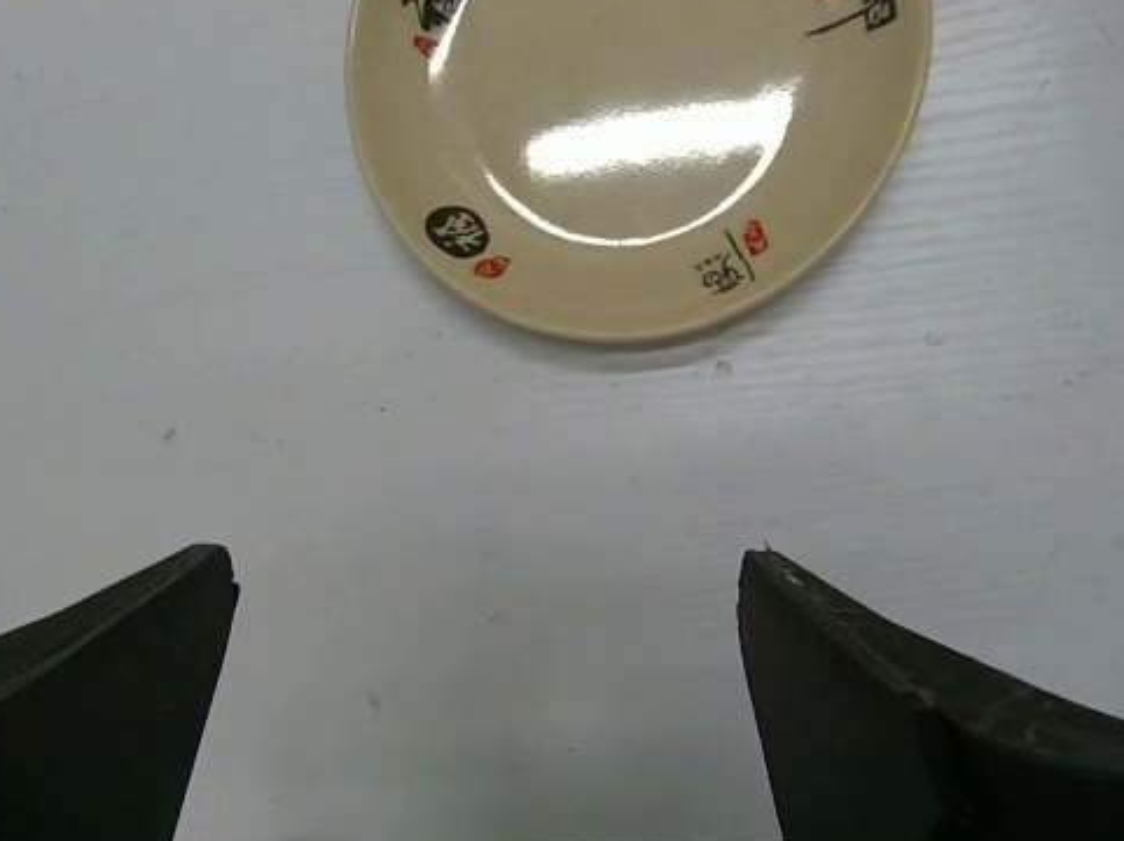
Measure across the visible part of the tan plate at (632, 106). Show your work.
Real size ≈ 14.7 cm
Edge pixels: (351, 119), (912, 119)
Size in pixels = 912 - 351 = 561 px
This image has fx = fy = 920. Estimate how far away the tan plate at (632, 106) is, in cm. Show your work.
Depth = focal length * real size / size in pixels = 920 * 14.7 / 561 = 24.1 cm
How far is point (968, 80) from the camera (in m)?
0.232
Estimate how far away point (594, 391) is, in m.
0.256
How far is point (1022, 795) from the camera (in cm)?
6.6
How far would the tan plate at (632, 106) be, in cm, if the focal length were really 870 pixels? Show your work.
Depth = focal length * real size / size in pixels = 870 * 14.7 / 561 = 22.8 cm
